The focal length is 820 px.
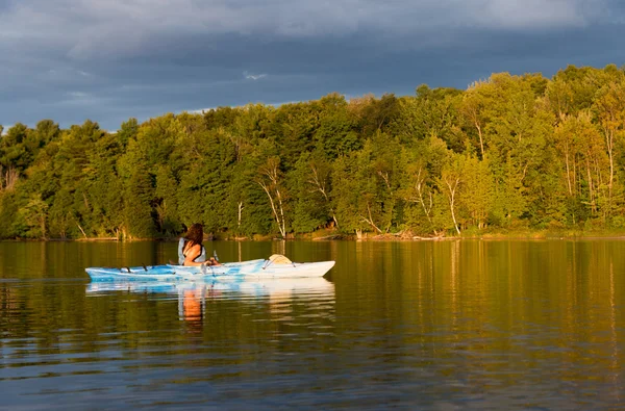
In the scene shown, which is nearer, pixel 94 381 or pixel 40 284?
pixel 94 381

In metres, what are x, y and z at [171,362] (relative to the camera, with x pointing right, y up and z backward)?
(-2.64, -2.94, -15.41)

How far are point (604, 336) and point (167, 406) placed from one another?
33.1 feet

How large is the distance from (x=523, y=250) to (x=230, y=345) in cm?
4244

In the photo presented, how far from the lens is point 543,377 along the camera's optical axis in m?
13.7

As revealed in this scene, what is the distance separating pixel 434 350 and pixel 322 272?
17.7m

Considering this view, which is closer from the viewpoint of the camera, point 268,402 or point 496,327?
point 268,402

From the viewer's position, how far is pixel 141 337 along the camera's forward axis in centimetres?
1861

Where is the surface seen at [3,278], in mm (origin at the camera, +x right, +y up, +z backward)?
(-14067, -3321, -37562)

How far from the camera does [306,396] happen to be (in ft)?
41.1

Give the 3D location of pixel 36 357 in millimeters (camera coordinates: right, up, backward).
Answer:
(-5413, -2988, -16203)

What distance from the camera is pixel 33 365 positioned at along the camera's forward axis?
15336 mm

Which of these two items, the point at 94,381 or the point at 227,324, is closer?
the point at 94,381

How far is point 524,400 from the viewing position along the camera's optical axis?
40.0 feet

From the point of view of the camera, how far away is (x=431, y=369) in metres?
14.4

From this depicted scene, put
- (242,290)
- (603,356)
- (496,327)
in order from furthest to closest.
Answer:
1. (242,290)
2. (496,327)
3. (603,356)

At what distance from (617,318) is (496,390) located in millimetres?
9027

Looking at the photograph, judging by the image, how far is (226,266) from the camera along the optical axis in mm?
32875

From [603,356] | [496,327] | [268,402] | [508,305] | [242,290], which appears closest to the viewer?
[268,402]

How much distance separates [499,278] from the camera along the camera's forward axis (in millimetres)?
33281

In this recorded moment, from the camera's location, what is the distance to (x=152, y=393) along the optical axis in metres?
12.9

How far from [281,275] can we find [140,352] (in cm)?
1742

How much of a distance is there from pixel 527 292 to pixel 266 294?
345 inches
